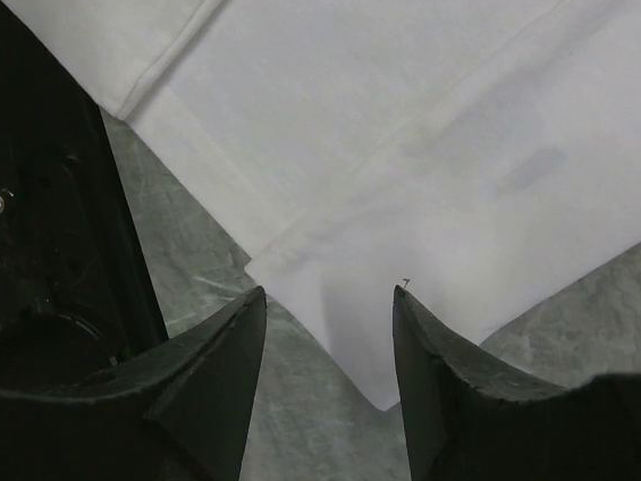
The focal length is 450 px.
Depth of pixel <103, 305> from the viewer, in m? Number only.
0.223
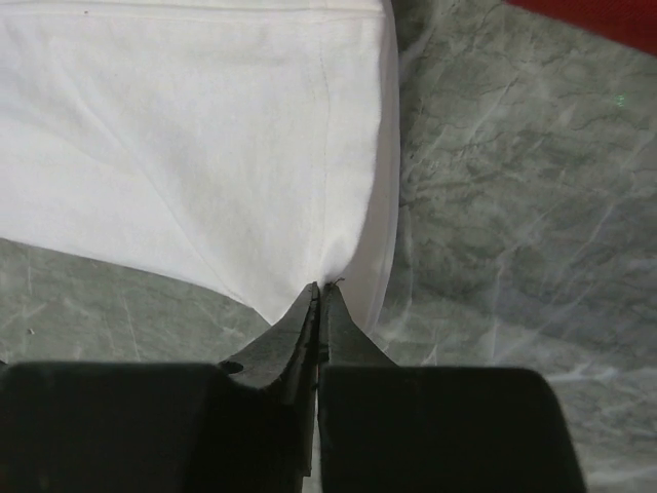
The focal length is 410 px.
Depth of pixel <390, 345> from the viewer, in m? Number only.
0.182
